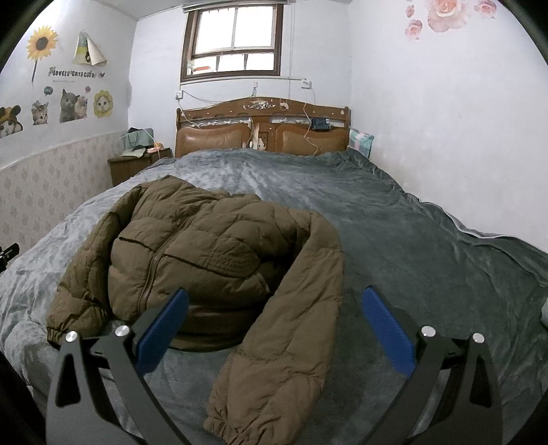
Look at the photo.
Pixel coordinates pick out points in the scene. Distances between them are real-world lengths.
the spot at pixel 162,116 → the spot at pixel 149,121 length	0.2 meters
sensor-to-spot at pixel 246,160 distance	1.6 meters
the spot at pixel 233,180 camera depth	1.2 meters
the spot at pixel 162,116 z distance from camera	2.0 meters
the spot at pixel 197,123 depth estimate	2.0 meters
